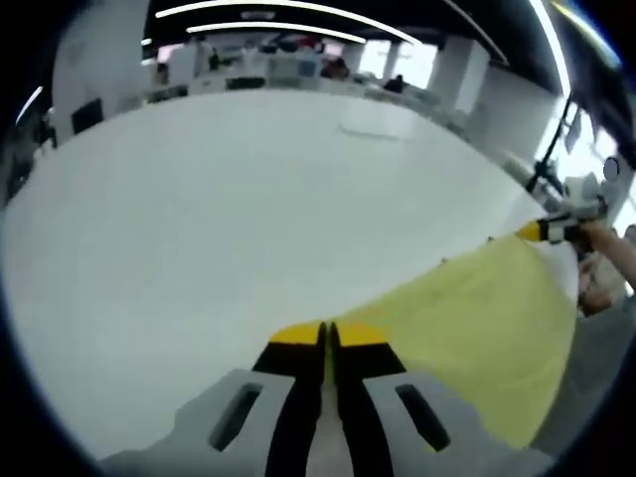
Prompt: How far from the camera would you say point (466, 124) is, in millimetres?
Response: 2736 mm.

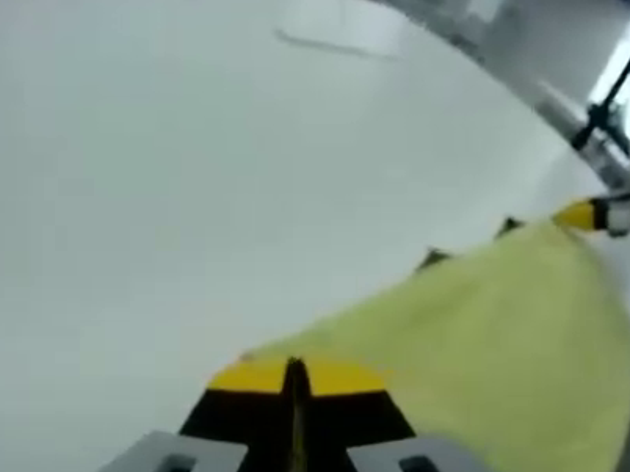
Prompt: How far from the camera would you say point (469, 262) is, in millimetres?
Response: 188 mm.

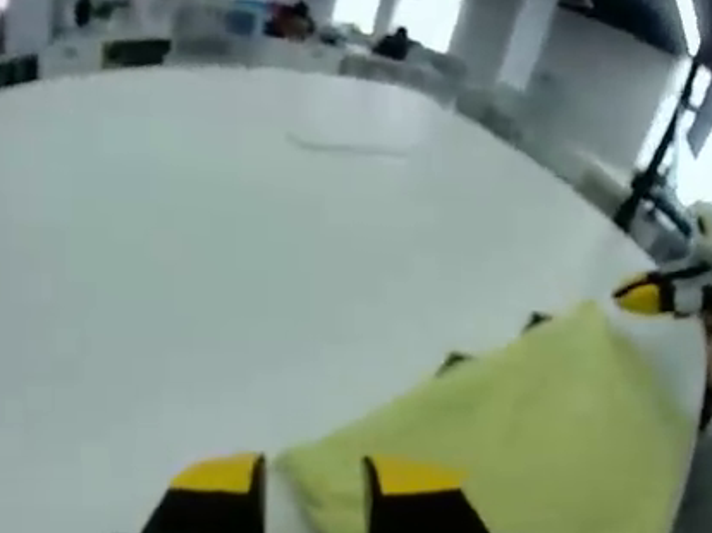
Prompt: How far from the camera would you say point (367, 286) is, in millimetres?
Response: 263 mm.

